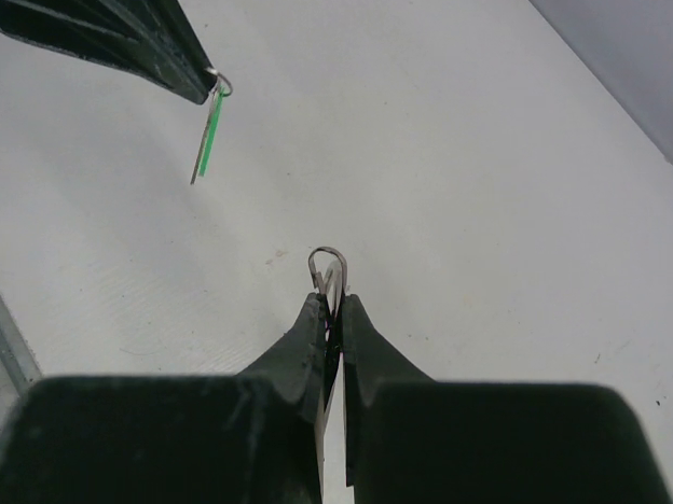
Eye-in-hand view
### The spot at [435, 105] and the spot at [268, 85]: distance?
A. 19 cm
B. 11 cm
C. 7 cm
A

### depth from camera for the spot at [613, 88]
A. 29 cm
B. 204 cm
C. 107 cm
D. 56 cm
D

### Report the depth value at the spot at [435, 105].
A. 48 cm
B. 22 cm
A

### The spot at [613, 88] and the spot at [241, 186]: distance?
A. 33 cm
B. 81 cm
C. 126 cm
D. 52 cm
D

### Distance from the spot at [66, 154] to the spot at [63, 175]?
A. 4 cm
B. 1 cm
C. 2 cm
C

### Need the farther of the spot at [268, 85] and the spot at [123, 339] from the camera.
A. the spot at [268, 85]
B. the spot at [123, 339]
A

